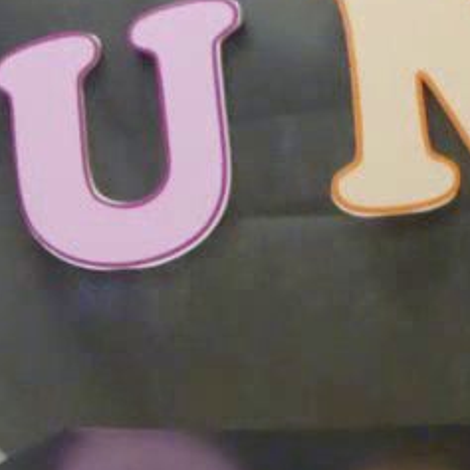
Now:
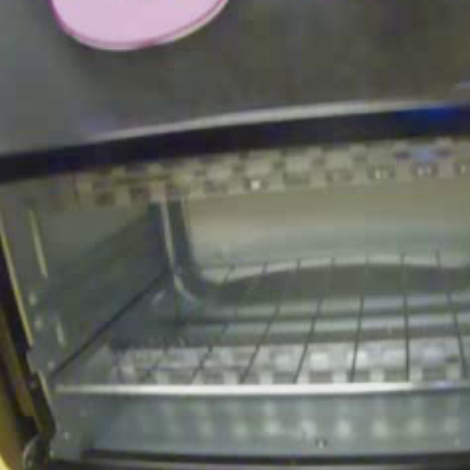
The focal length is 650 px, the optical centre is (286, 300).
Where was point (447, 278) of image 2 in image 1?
out of view
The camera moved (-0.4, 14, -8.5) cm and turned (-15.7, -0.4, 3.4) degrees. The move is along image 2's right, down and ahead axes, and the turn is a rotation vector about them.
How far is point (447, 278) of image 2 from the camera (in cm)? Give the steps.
In image 1: out of view, so can't triangulate
Estimated depth ≈ 45.4 cm
